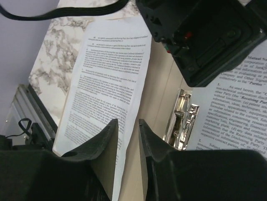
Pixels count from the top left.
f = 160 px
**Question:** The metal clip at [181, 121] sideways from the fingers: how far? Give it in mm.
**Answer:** Probably 67 mm right.

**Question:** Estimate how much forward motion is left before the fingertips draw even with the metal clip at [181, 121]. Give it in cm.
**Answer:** About 3 cm.

